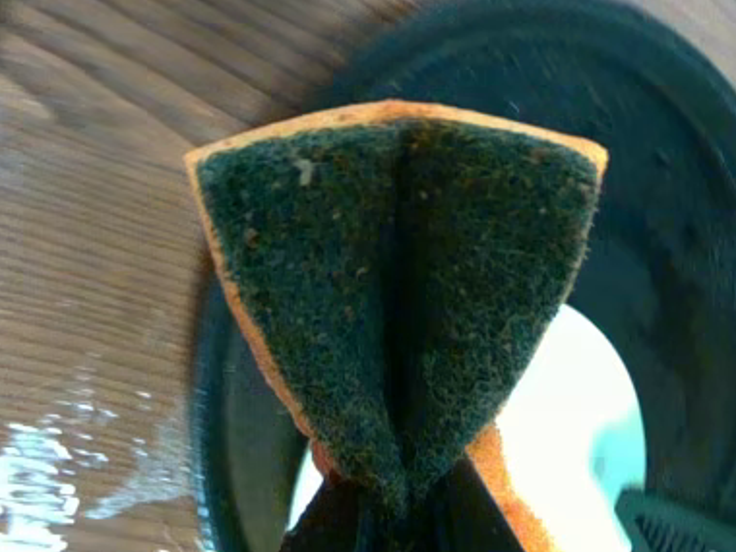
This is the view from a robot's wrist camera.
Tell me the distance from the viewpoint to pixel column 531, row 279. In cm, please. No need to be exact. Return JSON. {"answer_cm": 8}
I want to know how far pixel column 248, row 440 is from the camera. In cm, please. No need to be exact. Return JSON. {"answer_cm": 25}
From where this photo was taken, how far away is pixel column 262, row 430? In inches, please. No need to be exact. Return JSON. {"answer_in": 10}
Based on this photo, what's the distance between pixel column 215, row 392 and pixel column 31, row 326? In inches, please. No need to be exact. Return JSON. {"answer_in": 3}
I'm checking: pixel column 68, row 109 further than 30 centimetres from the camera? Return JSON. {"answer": false}
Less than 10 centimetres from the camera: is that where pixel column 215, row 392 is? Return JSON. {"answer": false}
